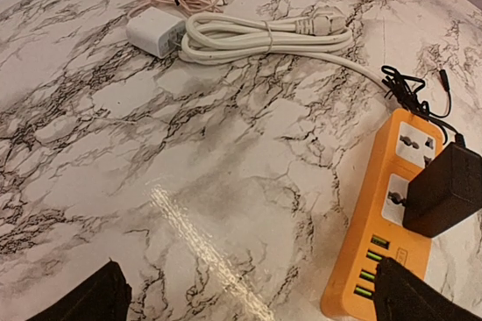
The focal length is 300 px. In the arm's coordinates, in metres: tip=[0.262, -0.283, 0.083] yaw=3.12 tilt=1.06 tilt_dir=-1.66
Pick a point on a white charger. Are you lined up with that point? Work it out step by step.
White charger: pixel (155, 31)
Spot straight below the gripper: (236, 295)
Error right in the image ≈ -0.075 m
Error up in the image ≈ 0.202 m
Image right, in the arm's axes = (cos(yaw), sin(yaw)) = (cos(3.12), sin(3.12)) = (-1.000, 0.022)
Image up, in the arm's axes = (-sin(yaw), cos(yaw)) = (-0.022, -1.000)
Move = error right × image right + error up × image up = -0.075 × (-1.000, 0.022) + 0.202 × (-0.022, -1.000) = (0.071, -0.204) m
Goal = tip + move = (0.262, -0.283) + (0.071, -0.204) = (0.333, -0.487) m
Length of the move = √(0.071² + (-0.204)²) = 0.216 m
Lined up (within 0.02 m)? 0.216 ≥ 0.02, so no
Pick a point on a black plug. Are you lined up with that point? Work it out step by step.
Black plug: pixel (447, 193)
Spot straight below the gripper: (236, 295)
Error right in the image ≈ 0.100 m
Error up in the image ≈ 0.032 m
Image right, in the arm's axes = (cos(yaw), sin(yaw)) = (cos(3.12), sin(3.12)) = (-1.000, 0.022)
Image up, in the arm's axes = (-sin(yaw), cos(yaw)) = (-0.022, -1.000)
Move = error right × image right + error up × image up = 0.100 × (-1.000, 0.022) + 0.032 × (-0.022, -1.000) = (-0.101, -0.030) m
Goal = tip + move = (0.262, -0.283) + (-0.101, -0.030) = (0.161, -0.313) m
Length of the move = √((-0.101)² + (-0.030)²) = 0.105 m
Lined up (within 0.02 m)? 0.105 ≥ 0.02, so no
